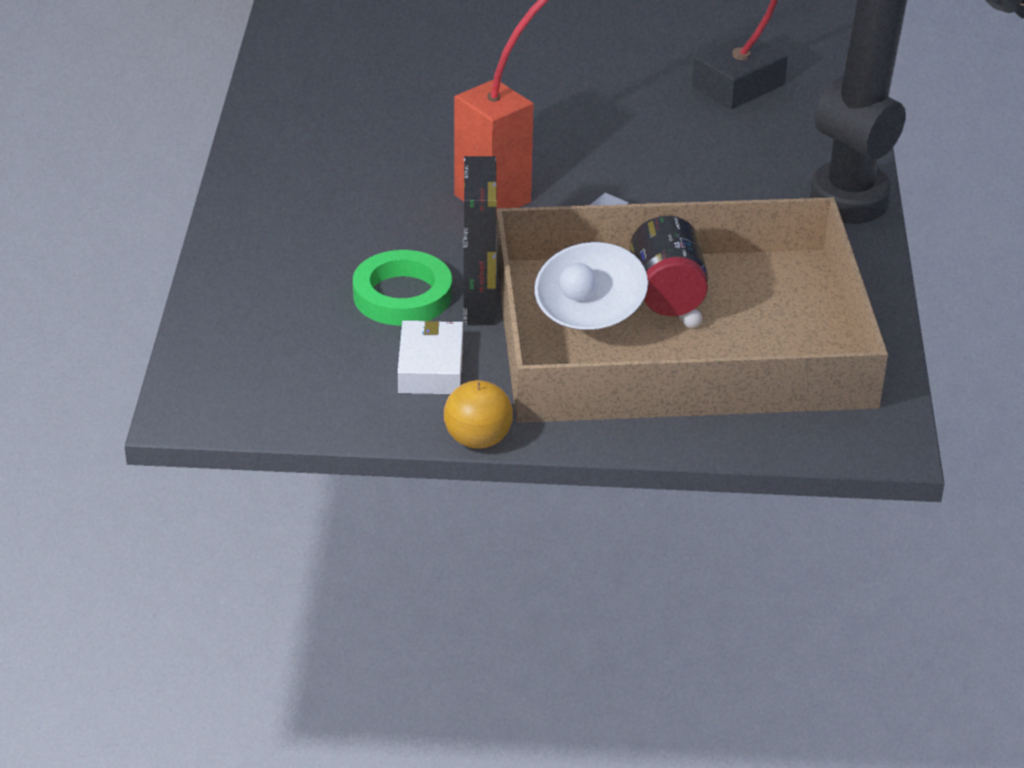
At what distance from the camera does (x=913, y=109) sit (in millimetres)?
4507

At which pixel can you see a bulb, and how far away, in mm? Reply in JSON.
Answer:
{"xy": [691, 319], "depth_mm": 2489}

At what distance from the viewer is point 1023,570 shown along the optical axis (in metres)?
3.451

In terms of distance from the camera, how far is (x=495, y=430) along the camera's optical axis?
7.560ft

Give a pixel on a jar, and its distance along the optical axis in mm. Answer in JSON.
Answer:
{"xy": [671, 265], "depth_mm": 2441}

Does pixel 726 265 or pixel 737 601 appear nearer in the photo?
pixel 726 265

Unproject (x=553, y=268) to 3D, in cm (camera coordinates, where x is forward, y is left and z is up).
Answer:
(248.6, -4.7, 13.1)

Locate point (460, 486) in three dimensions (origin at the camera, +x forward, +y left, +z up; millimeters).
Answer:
(3584, 84, -168)

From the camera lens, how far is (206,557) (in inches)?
135.64

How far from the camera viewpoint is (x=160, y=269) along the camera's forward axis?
4.037 meters

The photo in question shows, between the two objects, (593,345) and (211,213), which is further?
(211,213)

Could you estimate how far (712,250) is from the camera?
2616 mm

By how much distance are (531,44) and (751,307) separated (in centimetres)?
64.7

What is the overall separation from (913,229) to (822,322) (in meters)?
1.721

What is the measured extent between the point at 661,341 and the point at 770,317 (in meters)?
0.137

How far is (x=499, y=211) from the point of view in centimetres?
255.4

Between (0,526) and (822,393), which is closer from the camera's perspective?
(822,393)

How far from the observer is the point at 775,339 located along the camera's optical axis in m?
2.491

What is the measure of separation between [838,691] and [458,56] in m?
1.094
